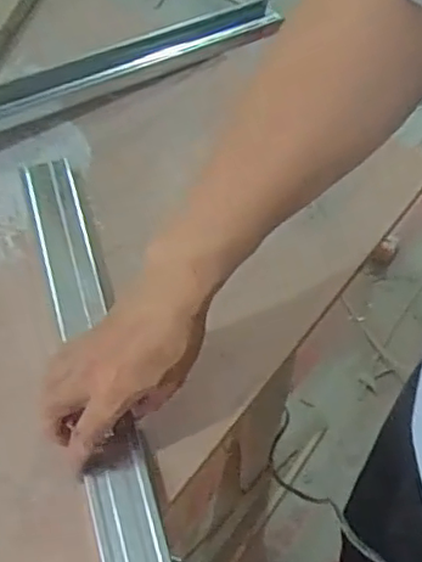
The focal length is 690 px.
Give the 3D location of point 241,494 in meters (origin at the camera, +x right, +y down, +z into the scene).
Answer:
(0.057, 0.396, 1.238)

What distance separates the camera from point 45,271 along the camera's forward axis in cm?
62.1

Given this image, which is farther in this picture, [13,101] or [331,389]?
[331,389]

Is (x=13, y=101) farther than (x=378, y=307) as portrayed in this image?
No

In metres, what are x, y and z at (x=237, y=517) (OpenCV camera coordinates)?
(0.049, 0.431, 1.211)

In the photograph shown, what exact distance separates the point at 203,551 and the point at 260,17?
86.1 centimetres

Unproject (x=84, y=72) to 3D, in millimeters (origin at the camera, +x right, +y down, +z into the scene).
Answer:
(-131, -213, 740)

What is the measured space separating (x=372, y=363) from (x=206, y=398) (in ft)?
3.088

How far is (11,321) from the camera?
592mm

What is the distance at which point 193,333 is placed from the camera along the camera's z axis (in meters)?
0.469

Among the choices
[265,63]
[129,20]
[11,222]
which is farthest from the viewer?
[129,20]

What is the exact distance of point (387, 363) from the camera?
137.4 centimetres

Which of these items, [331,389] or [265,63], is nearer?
[265,63]

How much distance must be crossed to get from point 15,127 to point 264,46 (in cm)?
28.6

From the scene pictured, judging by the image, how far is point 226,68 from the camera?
77.5 cm

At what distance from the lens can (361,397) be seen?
1.380 meters

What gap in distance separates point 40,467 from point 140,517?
0.293ft

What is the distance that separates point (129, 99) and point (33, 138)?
4.42 inches

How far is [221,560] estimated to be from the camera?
1175 mm

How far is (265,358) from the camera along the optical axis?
574 millimetres

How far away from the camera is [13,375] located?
1.840 ft

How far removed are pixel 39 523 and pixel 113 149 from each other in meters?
0.374

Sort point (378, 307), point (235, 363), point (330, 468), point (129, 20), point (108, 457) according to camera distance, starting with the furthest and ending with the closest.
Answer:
point (378, 307)
point (330, 468)
point (129, 20)
point (235, 363)
point (108, 457)
